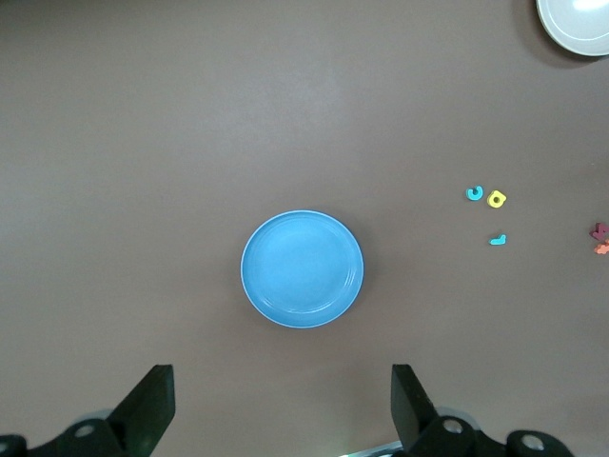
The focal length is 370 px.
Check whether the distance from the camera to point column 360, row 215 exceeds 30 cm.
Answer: yes
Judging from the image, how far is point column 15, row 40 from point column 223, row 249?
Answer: around 43.1 cm
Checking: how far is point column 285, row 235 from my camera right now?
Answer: around 60.3 cm
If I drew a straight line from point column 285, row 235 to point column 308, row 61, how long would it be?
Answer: around 27.1 cm
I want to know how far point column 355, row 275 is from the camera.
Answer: around 60.5 cm
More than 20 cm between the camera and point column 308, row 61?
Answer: yes
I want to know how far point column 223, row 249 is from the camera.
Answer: around 61.0 cm
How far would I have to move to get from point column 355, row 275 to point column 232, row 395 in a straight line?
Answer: around 31.4 cm
